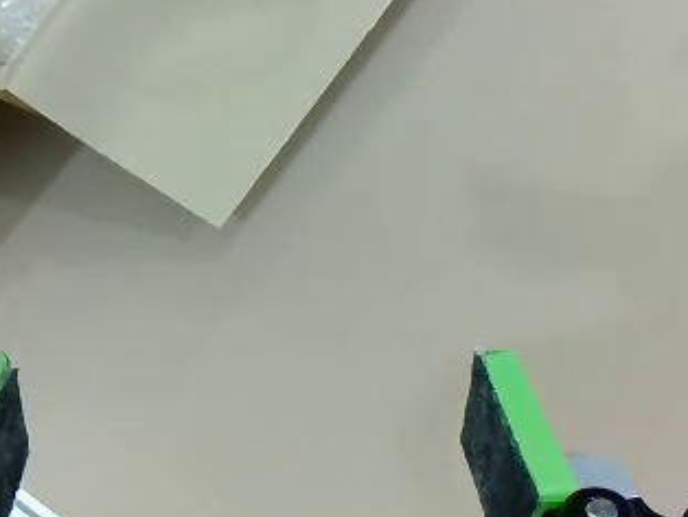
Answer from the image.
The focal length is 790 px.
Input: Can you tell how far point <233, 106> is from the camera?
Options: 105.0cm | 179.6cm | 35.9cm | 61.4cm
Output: 35.9cm
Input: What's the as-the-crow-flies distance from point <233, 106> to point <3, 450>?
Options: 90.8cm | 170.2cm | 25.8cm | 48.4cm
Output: 25.8cm
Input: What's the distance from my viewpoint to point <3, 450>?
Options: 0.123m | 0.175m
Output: 0.123m
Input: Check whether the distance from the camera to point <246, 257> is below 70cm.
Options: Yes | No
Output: Yes
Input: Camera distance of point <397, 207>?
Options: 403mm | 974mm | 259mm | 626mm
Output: 403mm
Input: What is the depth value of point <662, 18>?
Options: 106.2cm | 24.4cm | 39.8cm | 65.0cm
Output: 39.8cm
